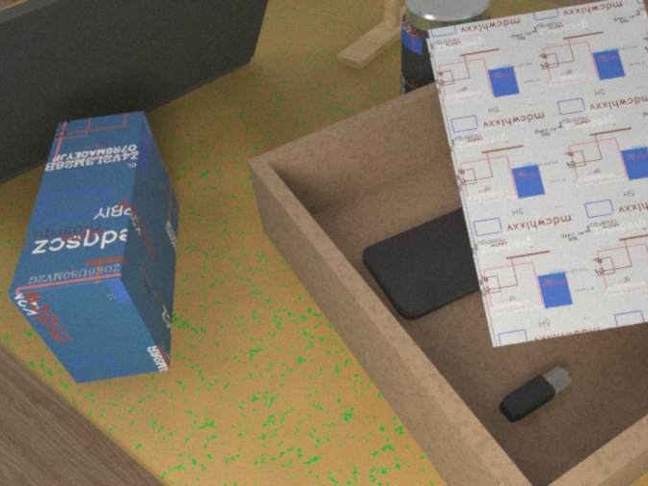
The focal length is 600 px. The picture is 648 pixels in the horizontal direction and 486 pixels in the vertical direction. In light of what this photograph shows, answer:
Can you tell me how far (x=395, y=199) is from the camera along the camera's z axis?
1.662 feet

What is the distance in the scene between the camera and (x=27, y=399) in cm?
113.6

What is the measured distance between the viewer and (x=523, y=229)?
1.184ft

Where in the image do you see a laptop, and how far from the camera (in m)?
(57, 73), 0.477 m

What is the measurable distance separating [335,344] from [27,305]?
0.636 feet

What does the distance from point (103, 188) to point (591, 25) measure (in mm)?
334

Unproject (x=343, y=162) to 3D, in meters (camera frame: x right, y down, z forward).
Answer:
(0.016, -0.064, 0.480)

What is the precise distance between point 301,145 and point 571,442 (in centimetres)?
26.9

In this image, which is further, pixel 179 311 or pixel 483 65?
pixel 179 311

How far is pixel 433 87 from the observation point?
0.486 metres

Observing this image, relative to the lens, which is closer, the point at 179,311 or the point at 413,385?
the point at 413,385

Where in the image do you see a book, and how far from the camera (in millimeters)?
[575, 173], 367 millimeters

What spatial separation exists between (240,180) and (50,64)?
0.174 metres

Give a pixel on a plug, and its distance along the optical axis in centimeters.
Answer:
(533, 394), 36.6 centimeters

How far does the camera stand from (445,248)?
45.5 centimetres

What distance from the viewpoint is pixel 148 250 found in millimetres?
410

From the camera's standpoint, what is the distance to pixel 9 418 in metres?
1.114

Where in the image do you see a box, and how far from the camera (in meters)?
(101, 251), 0.358 meters

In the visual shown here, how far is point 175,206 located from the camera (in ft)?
1.668

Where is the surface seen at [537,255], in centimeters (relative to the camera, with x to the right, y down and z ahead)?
(12.7, 0.7, 35.7)
